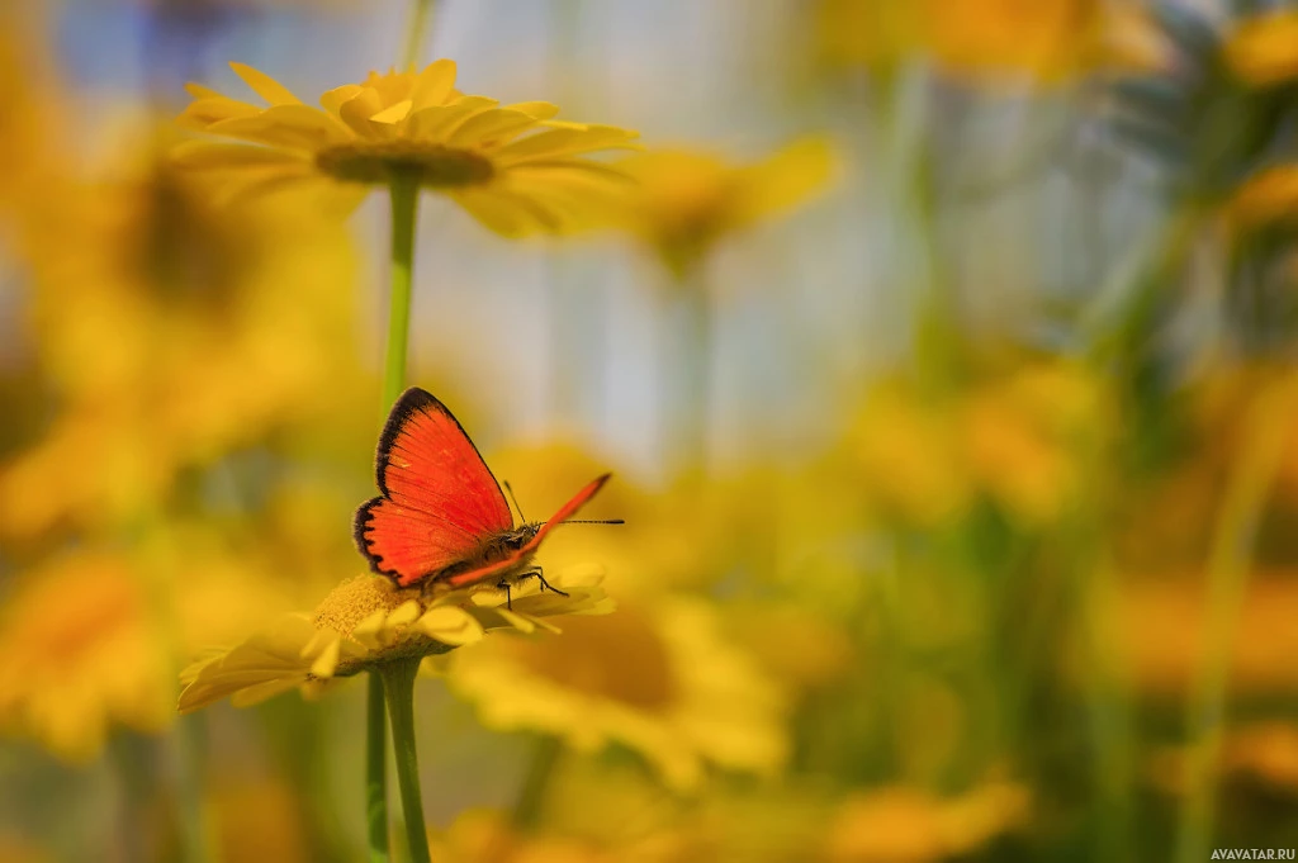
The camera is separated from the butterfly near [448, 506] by 15.3 centimeters.
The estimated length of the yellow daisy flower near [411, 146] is 4.2 centimeters.
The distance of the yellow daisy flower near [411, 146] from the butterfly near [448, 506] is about 3.5 centimeters.
